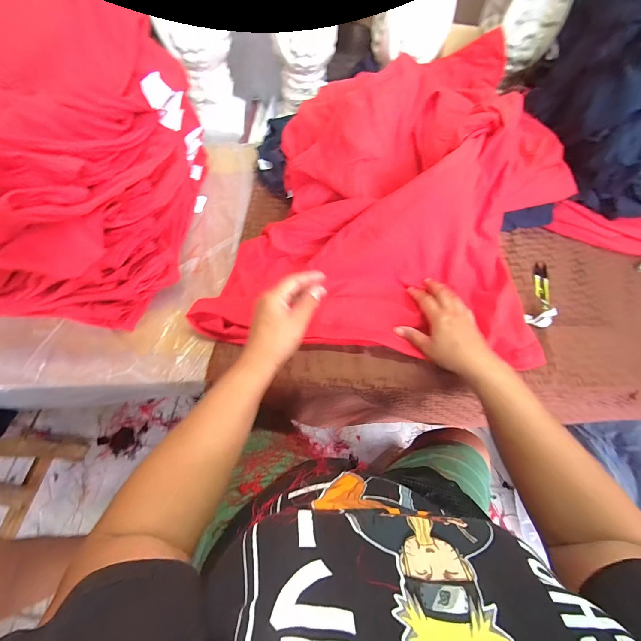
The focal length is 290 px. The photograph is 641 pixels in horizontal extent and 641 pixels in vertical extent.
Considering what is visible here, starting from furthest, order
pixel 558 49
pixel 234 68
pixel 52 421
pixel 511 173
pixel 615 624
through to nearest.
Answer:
pixel 52 421 > pixel 234 68 > pixel 558 49 > pixel 511 173 > pixel 615 624

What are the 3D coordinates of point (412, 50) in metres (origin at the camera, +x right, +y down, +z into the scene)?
(0.174, -0.511, 0.557)

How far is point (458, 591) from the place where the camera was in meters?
0.179

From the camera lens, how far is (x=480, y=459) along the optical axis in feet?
1.821

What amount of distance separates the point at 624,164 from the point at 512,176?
152 millimetres

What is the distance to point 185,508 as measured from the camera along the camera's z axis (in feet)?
0.850

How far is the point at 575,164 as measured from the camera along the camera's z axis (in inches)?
18.28

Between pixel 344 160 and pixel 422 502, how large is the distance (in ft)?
1.413

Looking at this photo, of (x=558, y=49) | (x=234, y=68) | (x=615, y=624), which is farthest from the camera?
(x=234, y=68)

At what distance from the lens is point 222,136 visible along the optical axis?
651mm

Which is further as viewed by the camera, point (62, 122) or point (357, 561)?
point (62, 122)

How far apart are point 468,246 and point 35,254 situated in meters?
0.536

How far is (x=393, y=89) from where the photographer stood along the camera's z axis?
431 mm

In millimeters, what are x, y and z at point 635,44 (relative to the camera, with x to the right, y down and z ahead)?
(395, -346, 369)

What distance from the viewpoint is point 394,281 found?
453 millimetres

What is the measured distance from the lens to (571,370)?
0.421m

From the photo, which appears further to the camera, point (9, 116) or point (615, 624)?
point (9, 116)

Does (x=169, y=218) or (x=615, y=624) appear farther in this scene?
(x=169, y=218)

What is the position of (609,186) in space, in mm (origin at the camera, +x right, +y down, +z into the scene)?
(448, -207, 456)

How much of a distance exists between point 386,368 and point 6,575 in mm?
624

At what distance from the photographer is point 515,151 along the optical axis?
0.451 metres

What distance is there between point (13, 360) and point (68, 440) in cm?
68.4

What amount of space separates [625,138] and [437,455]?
1.858 feet
